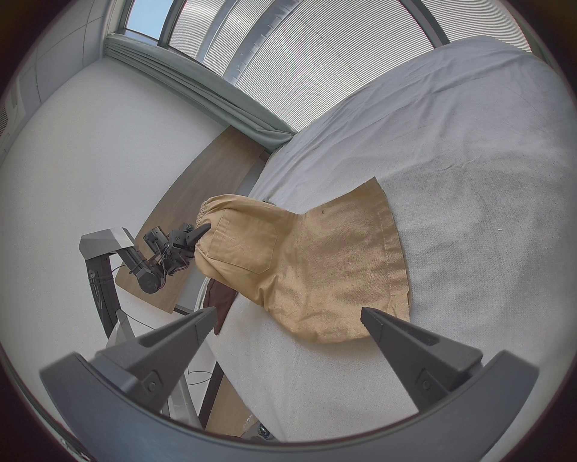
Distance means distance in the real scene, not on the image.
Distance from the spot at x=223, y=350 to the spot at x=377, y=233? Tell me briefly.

Just about 19.1 inches.

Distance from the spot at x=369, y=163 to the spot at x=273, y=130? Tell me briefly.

Just about 44.4 inches.

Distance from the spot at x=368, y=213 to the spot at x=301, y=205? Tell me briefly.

Just about 9.3 inches.

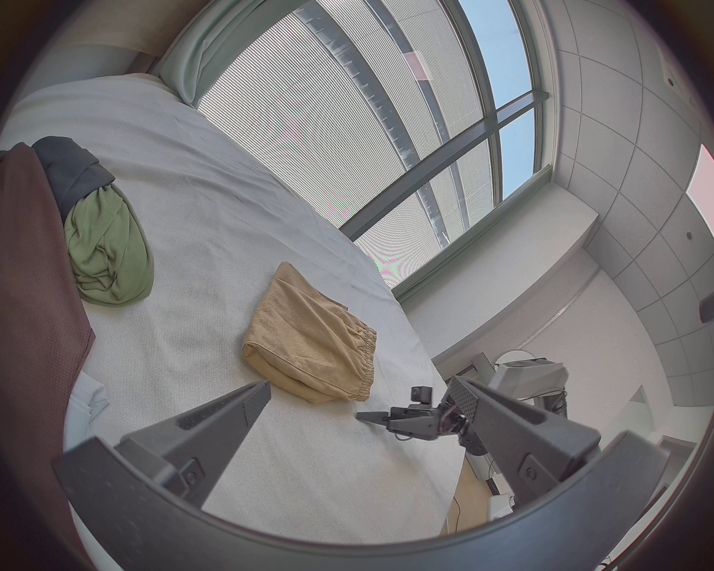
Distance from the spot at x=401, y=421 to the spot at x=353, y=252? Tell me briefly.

Just about 41.5 inches.

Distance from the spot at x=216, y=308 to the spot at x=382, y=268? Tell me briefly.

Just about 69.3 inches.

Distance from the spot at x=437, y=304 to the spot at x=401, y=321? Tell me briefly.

Just about 44.0 inches.

